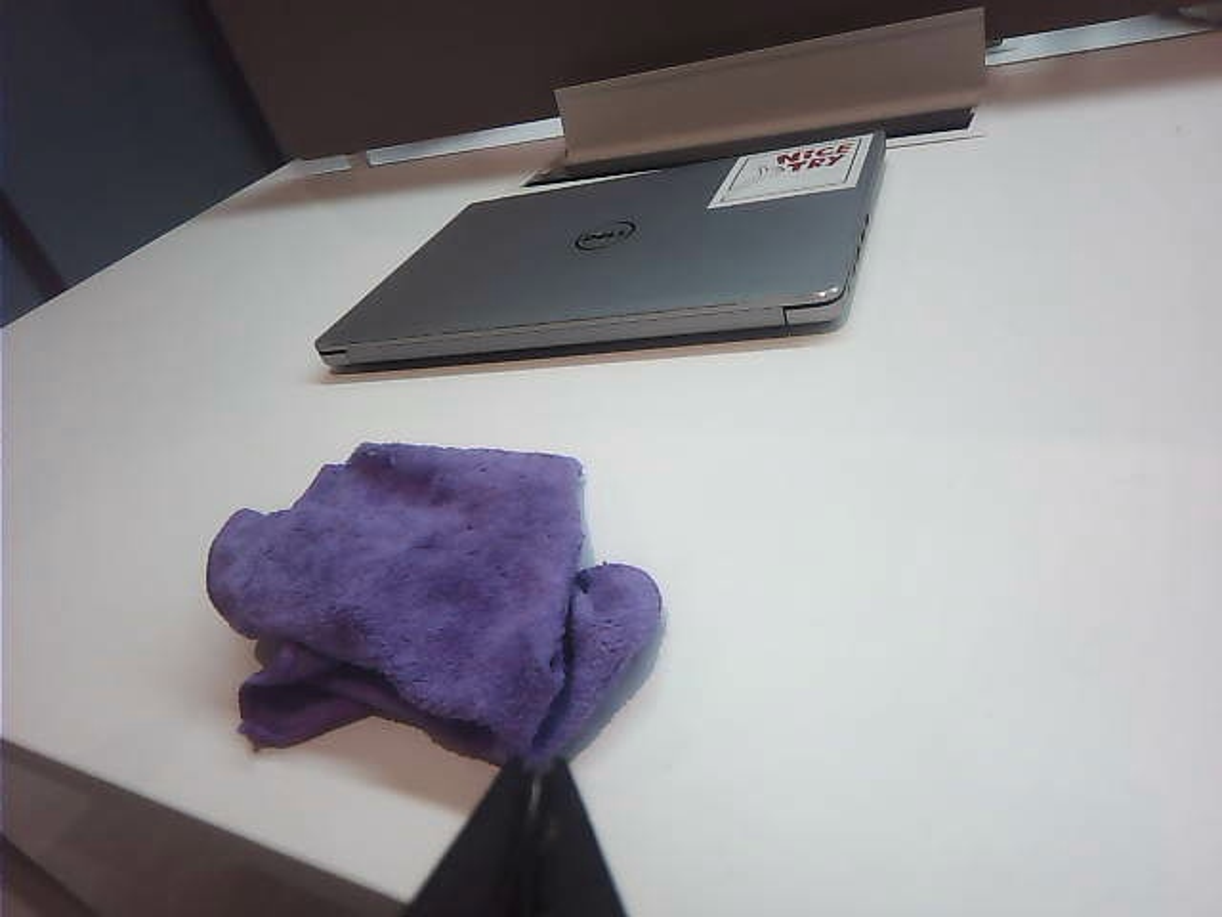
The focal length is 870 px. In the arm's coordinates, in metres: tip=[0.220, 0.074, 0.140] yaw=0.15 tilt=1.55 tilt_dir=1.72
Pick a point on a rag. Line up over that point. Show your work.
Rag: pixel (430, 595)
Where the gripper would land: below the image
Gap right in the image: about -0.081 m
Gap up in the image: about 0.153 m
Image right, in the arm's axes = (cos(yaw), sin(yaw)) = (cos(0.15), sin(0.15)) = (0.989, 0.149)
Image up, in the arm's axes = (-sin(yaw), cos(yaw)) = (-0.149, 0.989)
Move = gap right * image right + gap up * image up = -0.081 * (0.989, 0.149) + 0.153 * (-0.149, 0.989) = (-0.103, 0.139) m
Goal = tip + move = (0.220, 0.074) + (-0.103, 0.139) = (0.117, 0.213) m
Length of the move = sqrt((-0.103)^2 + 0.139^2) = 0.173 m
Lined up already (within 0.02 m)? 0.173 >= 0.02, so no
